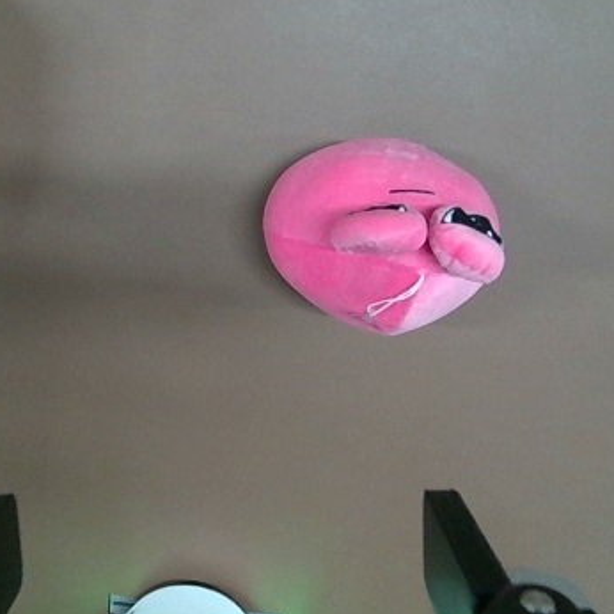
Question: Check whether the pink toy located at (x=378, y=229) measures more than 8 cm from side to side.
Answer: yes

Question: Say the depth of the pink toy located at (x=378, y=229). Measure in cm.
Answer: 43.4 cm

